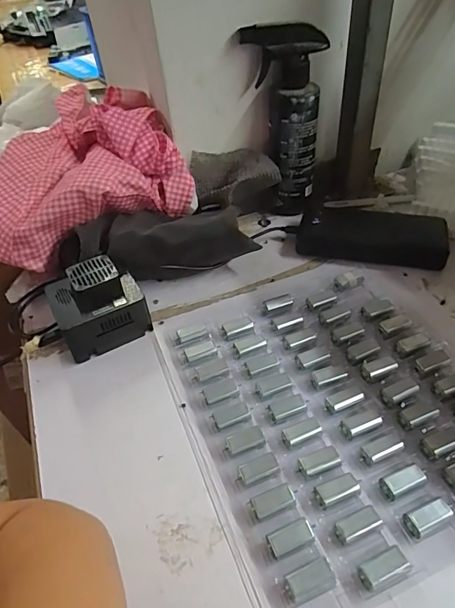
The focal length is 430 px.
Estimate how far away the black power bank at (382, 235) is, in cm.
48.5
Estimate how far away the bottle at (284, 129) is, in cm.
48.8
